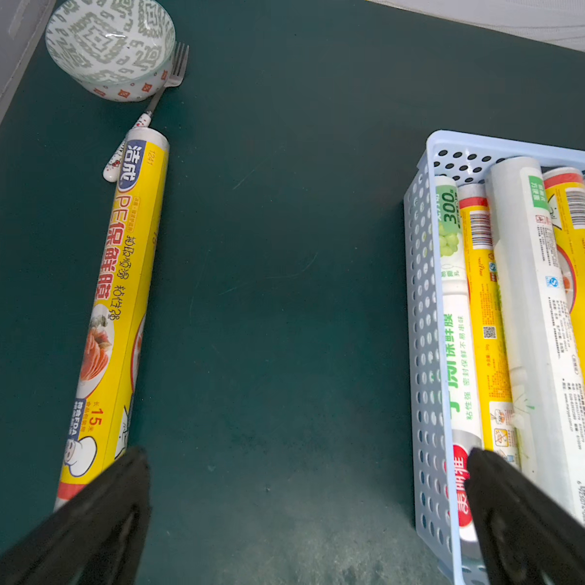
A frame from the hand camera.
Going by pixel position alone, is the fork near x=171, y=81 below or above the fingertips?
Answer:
above
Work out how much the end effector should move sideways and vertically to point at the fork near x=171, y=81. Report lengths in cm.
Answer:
left 16.0, up 11.1
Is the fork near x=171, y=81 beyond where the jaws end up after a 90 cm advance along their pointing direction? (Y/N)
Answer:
N
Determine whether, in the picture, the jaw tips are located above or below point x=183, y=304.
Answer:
below
